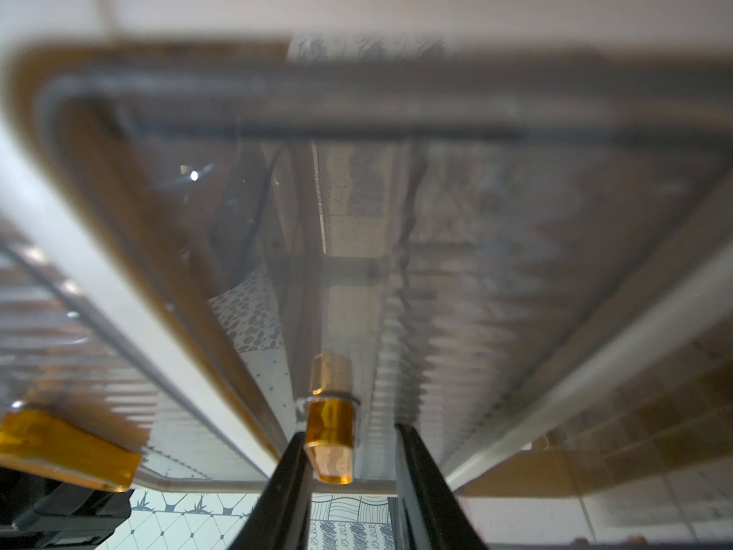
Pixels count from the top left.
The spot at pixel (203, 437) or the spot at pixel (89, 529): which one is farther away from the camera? The spot at pixel (89, 529)
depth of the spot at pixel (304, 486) About 8.0 cm
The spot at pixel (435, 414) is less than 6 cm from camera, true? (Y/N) N
